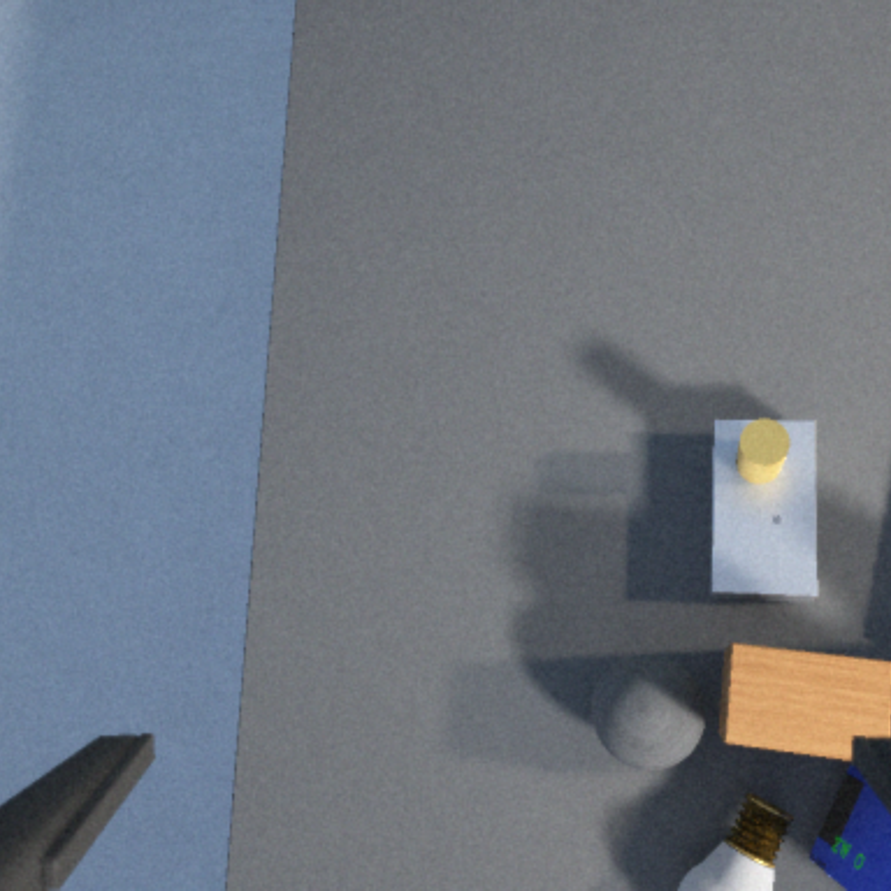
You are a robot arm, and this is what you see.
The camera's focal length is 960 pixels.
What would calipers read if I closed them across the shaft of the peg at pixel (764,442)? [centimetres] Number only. 2.3
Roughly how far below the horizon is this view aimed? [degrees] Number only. 70
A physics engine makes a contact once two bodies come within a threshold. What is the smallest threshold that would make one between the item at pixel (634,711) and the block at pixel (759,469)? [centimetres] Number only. 4.0
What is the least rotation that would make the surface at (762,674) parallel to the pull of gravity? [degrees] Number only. 90
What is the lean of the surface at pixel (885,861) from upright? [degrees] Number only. 17
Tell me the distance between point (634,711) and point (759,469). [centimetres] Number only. 13.1
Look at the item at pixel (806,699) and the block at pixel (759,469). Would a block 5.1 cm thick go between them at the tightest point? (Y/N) N.
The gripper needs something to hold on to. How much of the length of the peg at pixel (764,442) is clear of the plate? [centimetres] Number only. 4.4
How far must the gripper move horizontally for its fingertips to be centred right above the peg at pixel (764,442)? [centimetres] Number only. 13.7
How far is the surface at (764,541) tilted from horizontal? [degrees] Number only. 0
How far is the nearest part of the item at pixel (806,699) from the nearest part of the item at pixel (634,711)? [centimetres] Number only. 0.8
